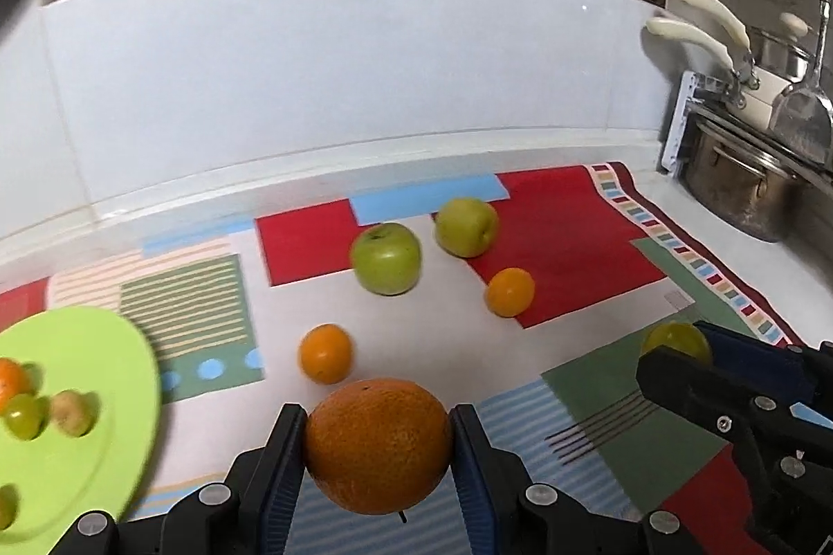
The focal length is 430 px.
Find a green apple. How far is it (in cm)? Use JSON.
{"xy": [387, 250], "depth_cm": 27.9}
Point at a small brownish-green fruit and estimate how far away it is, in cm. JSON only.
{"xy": [72, 416], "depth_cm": 19.4}
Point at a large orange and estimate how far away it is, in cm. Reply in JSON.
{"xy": [380, 437], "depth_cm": 9.9}
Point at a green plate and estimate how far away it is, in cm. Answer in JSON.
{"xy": [88, 350], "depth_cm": 24.6}
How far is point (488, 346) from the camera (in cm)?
26.7
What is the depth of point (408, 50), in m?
0.328
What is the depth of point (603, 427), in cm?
21.6
